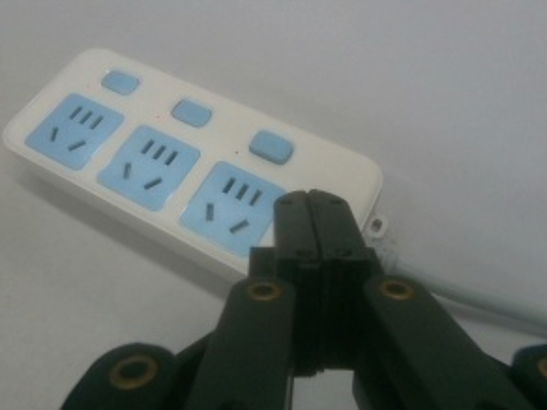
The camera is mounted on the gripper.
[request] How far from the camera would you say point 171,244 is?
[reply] 173mm.
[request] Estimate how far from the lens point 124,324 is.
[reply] 175mm.
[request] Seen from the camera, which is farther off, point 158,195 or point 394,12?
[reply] Point 394,12.
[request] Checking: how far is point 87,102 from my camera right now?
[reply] 192mm.
